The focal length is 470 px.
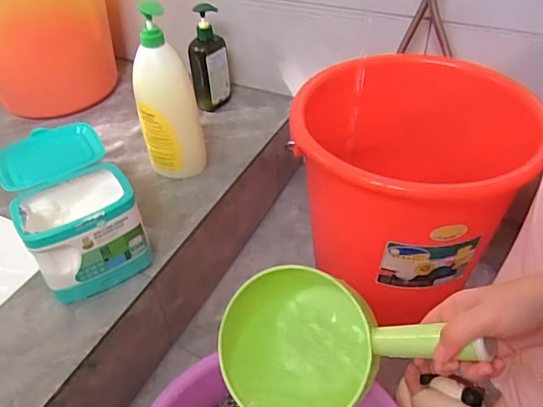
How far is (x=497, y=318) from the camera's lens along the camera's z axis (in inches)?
14.81

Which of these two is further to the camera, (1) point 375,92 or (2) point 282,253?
(2) point 282,253

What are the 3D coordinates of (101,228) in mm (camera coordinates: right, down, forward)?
(-213, 31, 586)

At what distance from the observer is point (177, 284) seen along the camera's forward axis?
0.745 meters

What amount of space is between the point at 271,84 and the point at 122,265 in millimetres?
554

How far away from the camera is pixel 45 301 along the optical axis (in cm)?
64.5

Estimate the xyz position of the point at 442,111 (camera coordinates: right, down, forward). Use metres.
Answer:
(0.277, -0.150, 0.772)

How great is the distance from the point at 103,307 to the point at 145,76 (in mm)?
342

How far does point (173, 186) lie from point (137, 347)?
0.272m

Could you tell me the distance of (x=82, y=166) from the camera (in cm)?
65.5

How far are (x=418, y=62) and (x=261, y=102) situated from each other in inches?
13.49

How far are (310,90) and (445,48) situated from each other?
0.809 feet

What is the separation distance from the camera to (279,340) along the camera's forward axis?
1.912 ft

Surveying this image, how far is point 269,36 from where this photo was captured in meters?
0.921

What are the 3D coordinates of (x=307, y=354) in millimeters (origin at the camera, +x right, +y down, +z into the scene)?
(44, 182, 569)

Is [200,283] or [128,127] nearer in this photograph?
[200,283]

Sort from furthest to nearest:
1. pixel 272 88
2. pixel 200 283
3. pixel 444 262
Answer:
pixel 272 88 > pixel 200 283 > pixel 444 262

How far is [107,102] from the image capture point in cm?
99.8

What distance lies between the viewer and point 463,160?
801mm

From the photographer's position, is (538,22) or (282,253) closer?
(538,22)

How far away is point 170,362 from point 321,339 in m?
0.311

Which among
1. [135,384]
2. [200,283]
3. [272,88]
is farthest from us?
[272,88]

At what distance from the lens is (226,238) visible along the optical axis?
85.4cm
